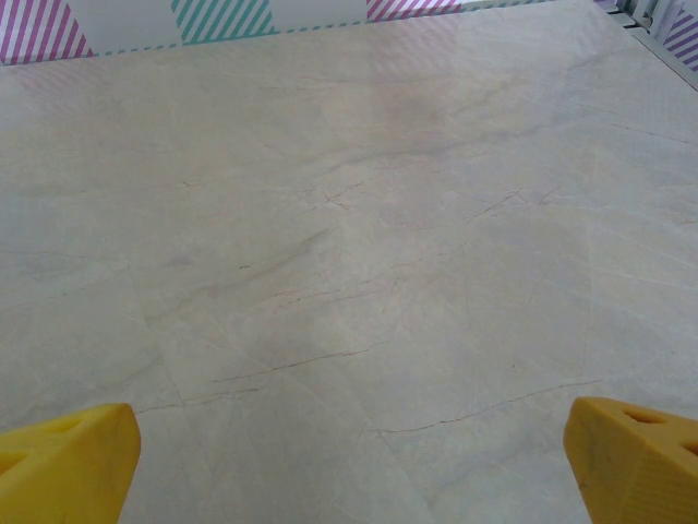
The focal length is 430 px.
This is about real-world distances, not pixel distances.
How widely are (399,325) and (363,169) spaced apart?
0.105 metres

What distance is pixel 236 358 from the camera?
17.7 centimetres

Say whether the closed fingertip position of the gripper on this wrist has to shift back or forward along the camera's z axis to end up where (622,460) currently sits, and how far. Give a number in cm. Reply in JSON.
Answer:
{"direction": "back", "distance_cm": 1.7}

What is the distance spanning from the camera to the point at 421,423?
155 millimetres

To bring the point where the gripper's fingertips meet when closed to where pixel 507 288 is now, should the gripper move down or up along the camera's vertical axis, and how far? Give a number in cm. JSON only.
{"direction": "up", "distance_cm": 2.4}

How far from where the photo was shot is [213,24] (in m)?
0.394

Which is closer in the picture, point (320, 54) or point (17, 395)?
point (17, 395)

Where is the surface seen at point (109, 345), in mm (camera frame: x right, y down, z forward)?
(-103, 36, 186)

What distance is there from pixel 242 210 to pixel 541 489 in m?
0.185

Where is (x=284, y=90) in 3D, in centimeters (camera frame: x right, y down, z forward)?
(-4.4, -12.7, 31.3)

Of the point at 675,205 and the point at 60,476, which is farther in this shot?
the point at 675,205

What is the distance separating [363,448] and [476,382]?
4.9 cm

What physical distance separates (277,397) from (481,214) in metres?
0.134

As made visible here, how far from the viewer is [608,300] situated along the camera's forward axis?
0.180 m

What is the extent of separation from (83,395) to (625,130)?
314 millimetres

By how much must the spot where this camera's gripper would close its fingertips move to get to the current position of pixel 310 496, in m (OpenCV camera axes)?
(-0.013, 0.043, 0.050)

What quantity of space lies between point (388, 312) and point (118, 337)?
12.0 cm

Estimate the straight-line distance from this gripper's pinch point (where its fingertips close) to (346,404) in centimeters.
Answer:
7.1

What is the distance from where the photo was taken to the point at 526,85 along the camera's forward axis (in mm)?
291

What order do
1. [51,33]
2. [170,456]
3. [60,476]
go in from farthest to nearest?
[51,33], [170,456], [60,476]

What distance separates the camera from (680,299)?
178mm

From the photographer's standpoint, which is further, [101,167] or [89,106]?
[89,106]

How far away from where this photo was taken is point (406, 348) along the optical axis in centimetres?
17.4

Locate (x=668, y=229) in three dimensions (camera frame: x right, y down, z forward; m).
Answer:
(0.154, -0.016, 0.202)

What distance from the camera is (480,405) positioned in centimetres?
15.7

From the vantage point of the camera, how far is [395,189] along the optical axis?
23.5 cm

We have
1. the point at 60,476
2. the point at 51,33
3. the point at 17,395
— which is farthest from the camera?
the point at 51,33
